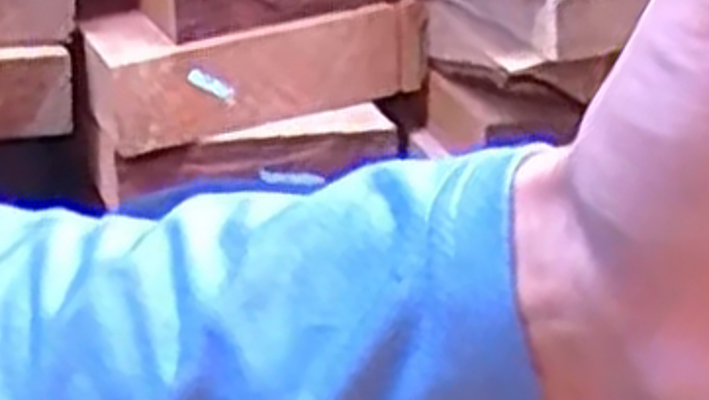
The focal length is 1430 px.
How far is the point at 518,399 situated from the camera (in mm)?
276

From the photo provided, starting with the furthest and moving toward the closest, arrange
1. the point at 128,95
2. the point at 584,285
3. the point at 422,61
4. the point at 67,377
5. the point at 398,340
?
1. the point at 422,61
2. the point at 128,95
3. the point at 67,377
4. the point at 398,340
5. the point at 584,285

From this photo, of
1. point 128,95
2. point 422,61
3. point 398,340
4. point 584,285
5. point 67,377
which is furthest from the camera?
point 422,61

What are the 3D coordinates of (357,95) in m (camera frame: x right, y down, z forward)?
(0.001, -0.046, 0.637)

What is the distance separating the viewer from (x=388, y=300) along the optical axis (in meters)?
0.28

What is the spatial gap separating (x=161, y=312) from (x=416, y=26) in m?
0.36

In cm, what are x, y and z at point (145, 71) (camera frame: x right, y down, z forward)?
(-8.5, -5.2, 58.0)

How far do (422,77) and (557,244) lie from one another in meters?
0.40

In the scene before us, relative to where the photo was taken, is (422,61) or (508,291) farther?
(422,61)

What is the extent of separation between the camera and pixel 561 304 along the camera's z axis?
0.26 m

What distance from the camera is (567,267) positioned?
259 mm

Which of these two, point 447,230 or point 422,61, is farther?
point 422,61

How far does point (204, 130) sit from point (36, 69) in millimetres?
76

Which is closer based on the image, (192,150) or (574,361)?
(574,361)

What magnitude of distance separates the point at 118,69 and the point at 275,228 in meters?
0.29

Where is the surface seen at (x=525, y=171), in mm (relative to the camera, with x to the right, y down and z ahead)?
(32, -5, 273)

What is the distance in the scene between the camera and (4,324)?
1.083ft

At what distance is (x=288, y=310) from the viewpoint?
0.30 metres

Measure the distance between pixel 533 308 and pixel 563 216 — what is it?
2.0cm

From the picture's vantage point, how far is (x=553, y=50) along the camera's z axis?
587 mm

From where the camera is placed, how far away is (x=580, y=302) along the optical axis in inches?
10.21

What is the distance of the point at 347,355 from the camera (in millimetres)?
289
